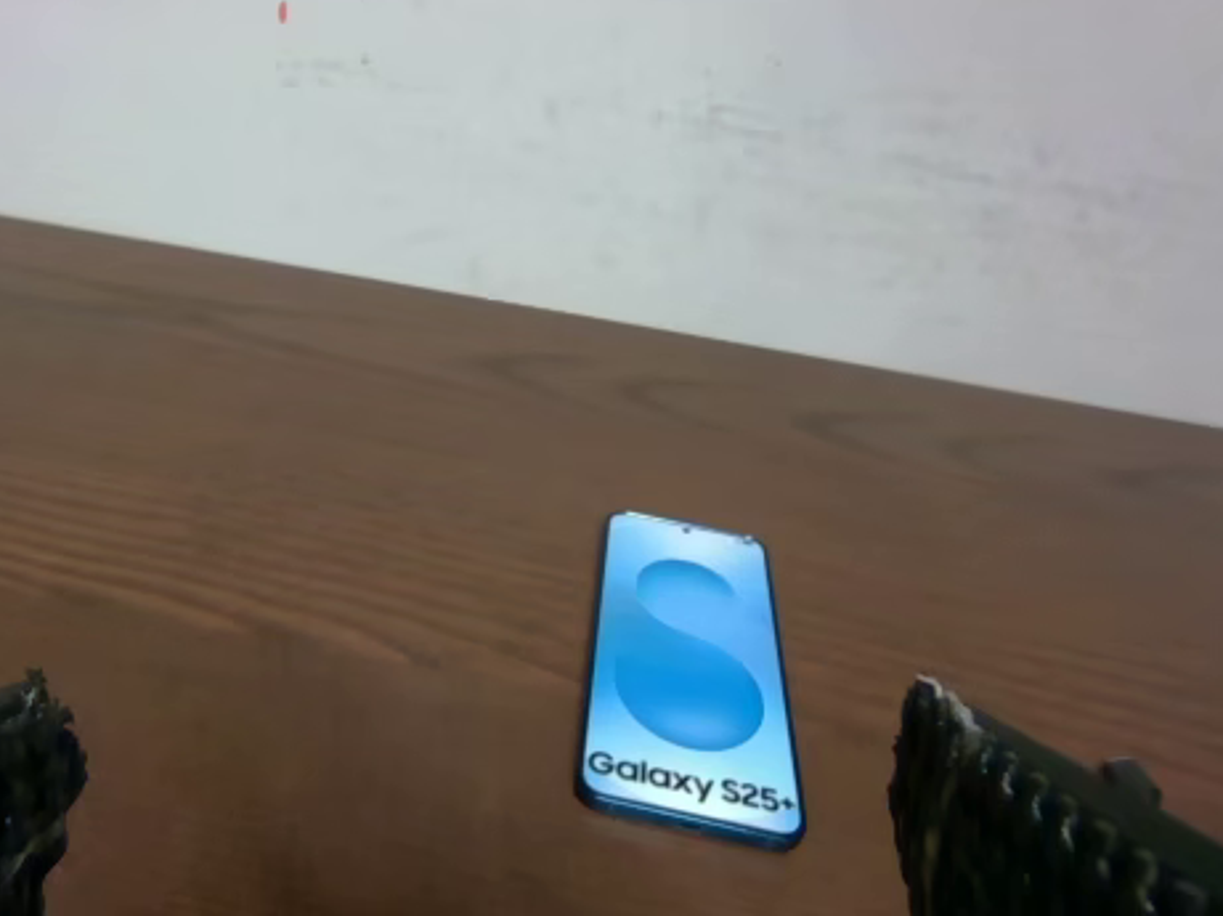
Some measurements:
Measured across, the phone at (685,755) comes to 7.4 cm.
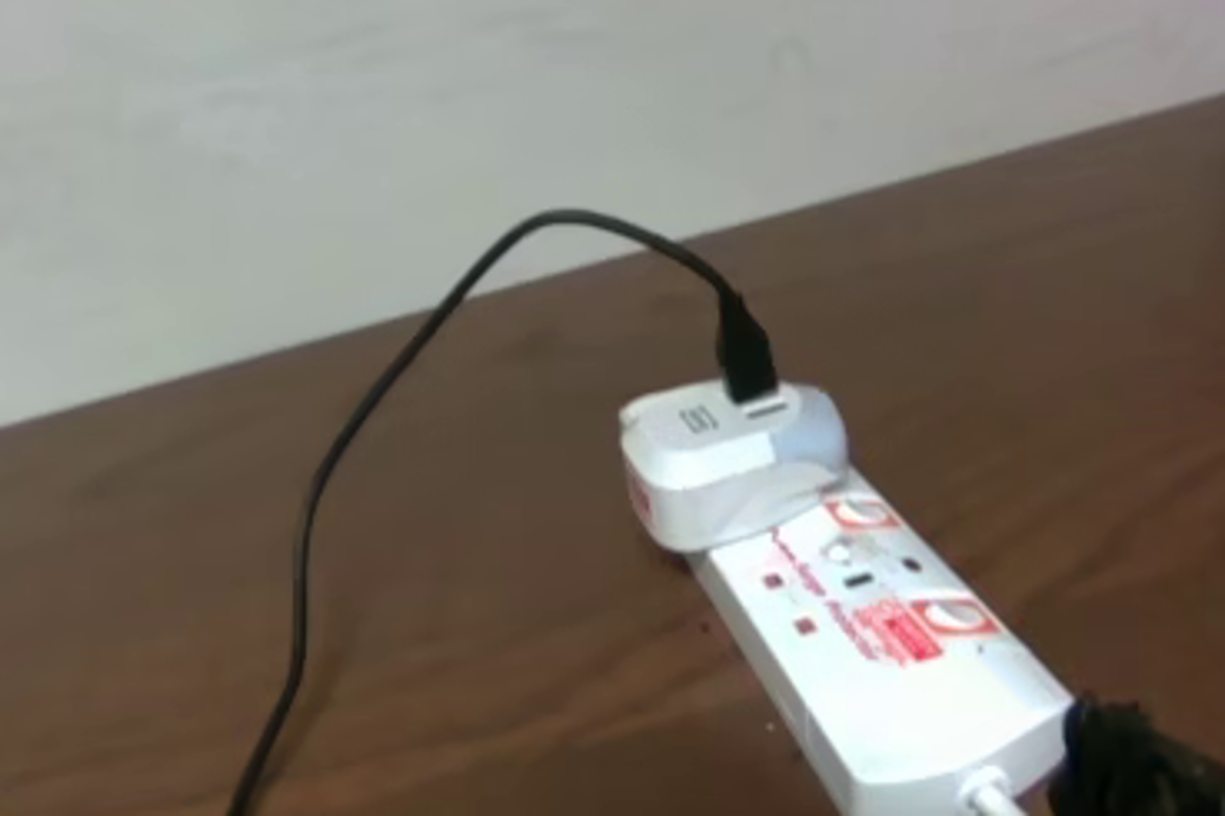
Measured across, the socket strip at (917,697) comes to 6.4 cm.
